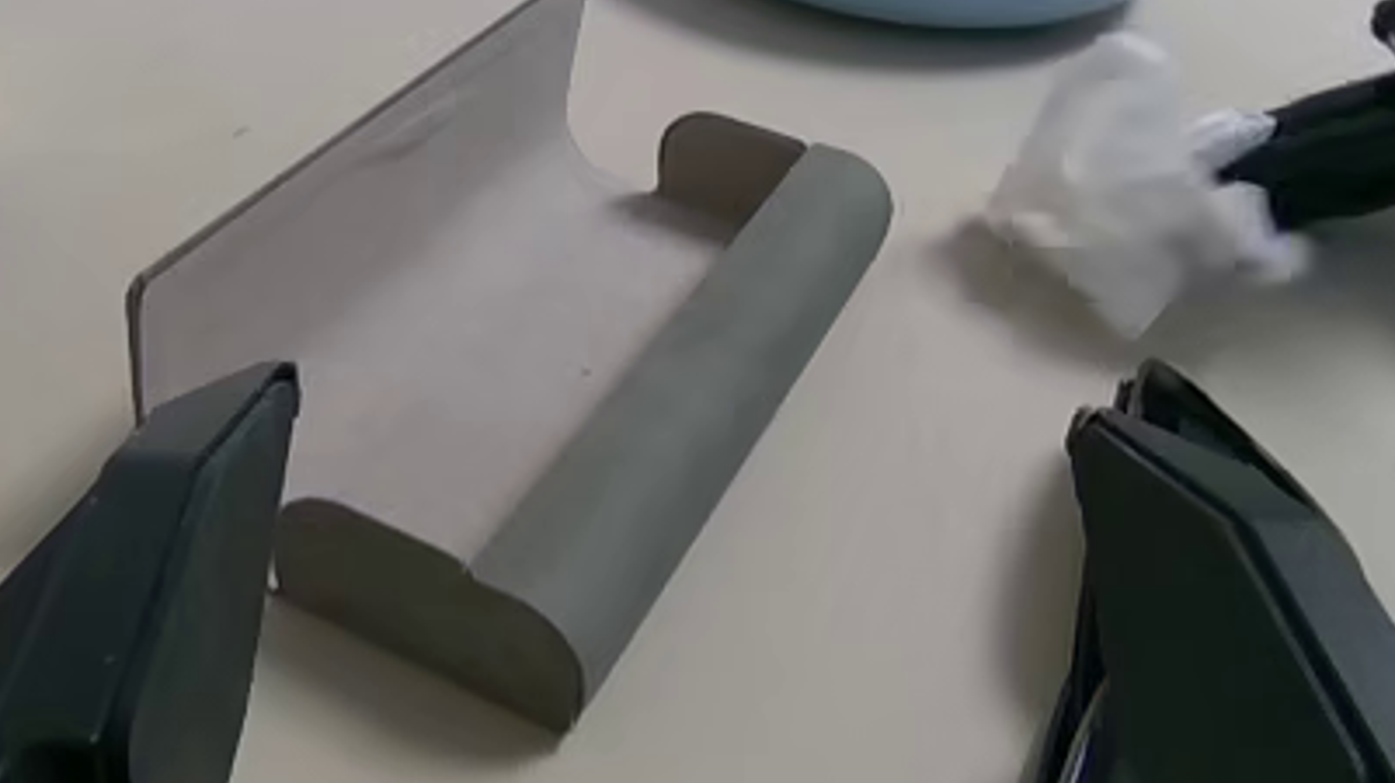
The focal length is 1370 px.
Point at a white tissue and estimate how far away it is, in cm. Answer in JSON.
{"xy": [1111, 193], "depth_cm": 31.2}
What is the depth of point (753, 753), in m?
0.217
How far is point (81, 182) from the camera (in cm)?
32.9
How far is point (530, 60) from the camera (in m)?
0.303
